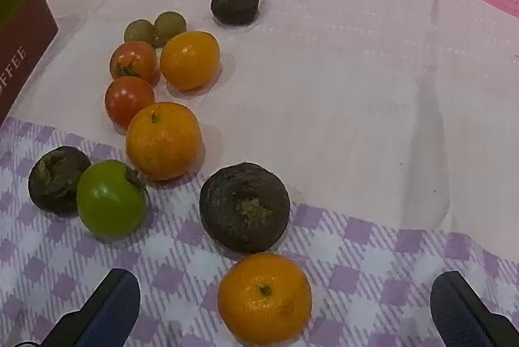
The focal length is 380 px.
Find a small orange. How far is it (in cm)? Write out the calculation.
Location: (263, 295)
Edge pixels: (223, 320), (306, 278)
Apparent span = √((306 − 223)² + (320 − 278)²) = 93 px
Real span ≈ 3.7 cm
Distance from the camera = focal length × real span / apparent span = 380 × 3.7 / 93 = 15.1 cm
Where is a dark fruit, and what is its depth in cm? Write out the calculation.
Location: (242, 203)
Edge pixels: (199, 208), (289, 208)
Apparent span = 289 − 199 = 90 px
Real span ≈ 4.0 cm
Distance from the camera = focal length × real span / apparent span = 380 × 4.0 / 90 = 16.9 cm
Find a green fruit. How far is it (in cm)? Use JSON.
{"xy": [108, 192], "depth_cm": 16.1}
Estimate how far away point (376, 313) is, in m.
0.157
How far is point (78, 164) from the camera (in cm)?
18.4
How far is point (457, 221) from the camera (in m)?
0.179
